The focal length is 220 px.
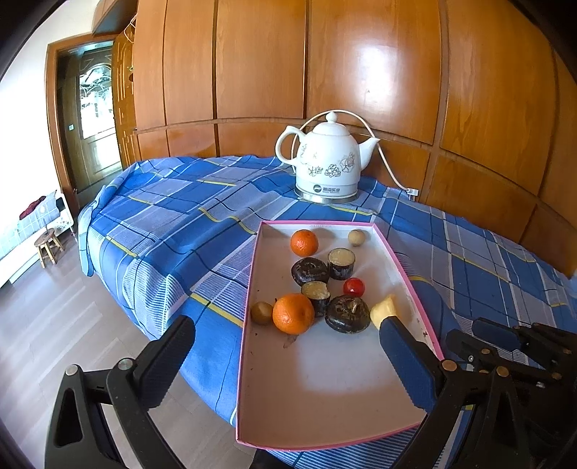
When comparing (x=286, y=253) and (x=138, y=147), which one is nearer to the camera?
(x=286, y=253)

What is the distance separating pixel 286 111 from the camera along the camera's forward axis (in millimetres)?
594

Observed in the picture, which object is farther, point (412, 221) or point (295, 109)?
point (295, 109)

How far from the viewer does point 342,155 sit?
0.412m

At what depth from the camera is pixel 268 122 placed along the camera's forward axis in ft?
2.115

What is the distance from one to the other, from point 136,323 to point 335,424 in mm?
369

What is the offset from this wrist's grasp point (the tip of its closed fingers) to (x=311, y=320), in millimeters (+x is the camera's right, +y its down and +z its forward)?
(25, 33, 79)

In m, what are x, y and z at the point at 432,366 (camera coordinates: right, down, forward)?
(0.052, 0.040, 0.058)

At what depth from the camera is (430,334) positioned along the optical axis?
0.600 feet

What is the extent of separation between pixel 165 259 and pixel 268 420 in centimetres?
27.0

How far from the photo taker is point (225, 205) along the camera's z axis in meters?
0.442

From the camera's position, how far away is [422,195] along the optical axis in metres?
0.531

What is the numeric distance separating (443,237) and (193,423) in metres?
0.894

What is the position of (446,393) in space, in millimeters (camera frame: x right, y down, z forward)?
(49, 43, 44)

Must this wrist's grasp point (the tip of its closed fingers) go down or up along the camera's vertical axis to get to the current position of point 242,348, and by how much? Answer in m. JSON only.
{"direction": "down", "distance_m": 0.048}

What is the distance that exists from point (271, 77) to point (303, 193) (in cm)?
43.1

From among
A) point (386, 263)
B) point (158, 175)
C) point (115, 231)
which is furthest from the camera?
point (158, 175)

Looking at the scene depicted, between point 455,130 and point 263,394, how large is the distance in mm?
666

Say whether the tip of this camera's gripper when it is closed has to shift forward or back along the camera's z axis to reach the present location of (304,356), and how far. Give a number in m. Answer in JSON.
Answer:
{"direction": "forward", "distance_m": 0.067}

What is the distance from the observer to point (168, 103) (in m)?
0.774

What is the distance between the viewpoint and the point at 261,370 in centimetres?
18.5

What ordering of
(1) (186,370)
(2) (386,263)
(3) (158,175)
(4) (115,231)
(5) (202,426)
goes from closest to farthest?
(1) (186,370) < (2) (386,263) < (4) (115,231) < (5) (202,426) < (3) (158,175)

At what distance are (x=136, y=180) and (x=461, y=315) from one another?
93.9 cm

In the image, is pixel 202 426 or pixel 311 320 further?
pixel 202 426

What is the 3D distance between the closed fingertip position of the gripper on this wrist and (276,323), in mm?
83

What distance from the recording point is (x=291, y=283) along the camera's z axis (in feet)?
0.906

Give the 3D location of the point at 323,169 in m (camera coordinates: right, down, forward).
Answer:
(0.075, -0.168, 0.428)
